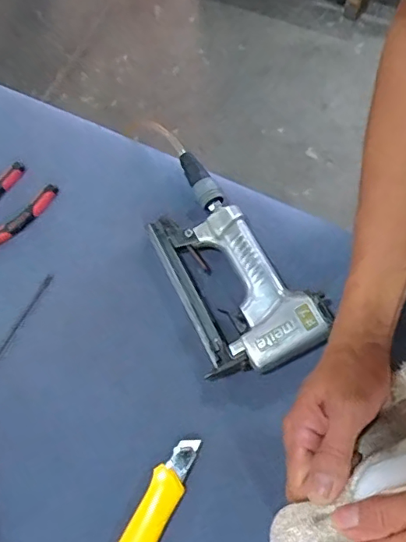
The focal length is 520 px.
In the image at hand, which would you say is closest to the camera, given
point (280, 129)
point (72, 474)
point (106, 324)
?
point (72, 474)

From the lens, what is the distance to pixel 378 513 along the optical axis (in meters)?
0.295

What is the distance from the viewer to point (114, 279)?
56.7 cm

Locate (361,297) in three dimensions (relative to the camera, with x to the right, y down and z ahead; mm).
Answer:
(112, 19, 362)

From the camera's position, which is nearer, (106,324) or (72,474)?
(72,474)

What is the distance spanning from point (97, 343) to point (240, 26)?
126.6 centimetres

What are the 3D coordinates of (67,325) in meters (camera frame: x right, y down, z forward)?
(-0.142, 0.057, 0.555)

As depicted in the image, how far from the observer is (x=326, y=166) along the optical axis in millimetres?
1391

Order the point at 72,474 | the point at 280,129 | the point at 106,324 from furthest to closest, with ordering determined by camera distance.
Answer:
1. the point at 280,129
2. the point at 106,324
3. the point at 72,474

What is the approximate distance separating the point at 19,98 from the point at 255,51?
1010 millimetres

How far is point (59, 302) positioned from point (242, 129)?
1.008 meters

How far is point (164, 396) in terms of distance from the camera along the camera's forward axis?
51.7cm

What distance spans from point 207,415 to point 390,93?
332 mm

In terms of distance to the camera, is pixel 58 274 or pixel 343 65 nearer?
pixel 58 274

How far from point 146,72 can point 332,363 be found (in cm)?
133.3

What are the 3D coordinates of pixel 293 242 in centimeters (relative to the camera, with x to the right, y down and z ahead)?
(9.9, -3.1, 56.5)

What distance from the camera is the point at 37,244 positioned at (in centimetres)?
58.2

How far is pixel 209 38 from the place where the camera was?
1.514 metres

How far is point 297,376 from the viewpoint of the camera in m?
0.515

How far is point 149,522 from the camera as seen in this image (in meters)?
0.477

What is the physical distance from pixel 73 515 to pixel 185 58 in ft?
4.323

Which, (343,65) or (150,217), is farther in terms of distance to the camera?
(343,65)

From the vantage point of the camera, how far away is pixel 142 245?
22.43 inches
